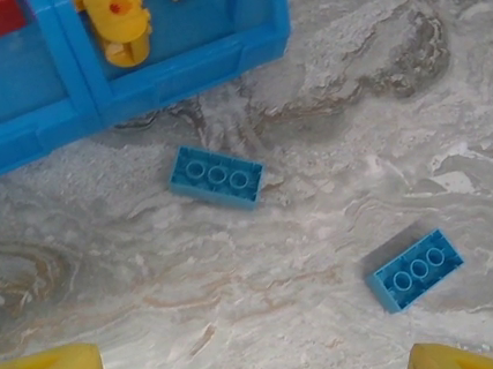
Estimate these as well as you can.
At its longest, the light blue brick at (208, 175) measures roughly 65 mm.
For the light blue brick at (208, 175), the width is 35 mm.
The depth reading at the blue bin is 354 mm.
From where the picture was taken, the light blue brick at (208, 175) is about 325 mm away.
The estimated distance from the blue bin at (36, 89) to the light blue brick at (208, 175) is 157 mm.
